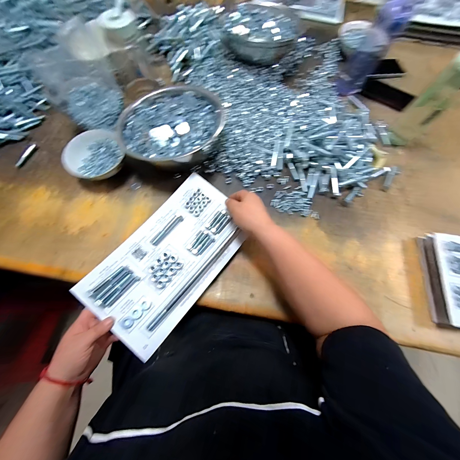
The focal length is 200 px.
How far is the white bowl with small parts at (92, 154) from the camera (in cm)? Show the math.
Endpoints: (61, 155), (124, 155)
True size ≈ 15.6 cm
Size in pixels = 124 - 61 = 63 px
Distance = focal length * true size / size in pixels = 200 * 15.6 / 63 = 49.5 cm
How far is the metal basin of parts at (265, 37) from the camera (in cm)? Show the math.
Endpoints: (220, 33), (299, 33)
True size ≈ 23.8 cm
Size in pixels = 299 - 220 = 79 px
Distance = focal length * true size / size in pixels = 200 * 23.8 / 79 = 60.3 cm
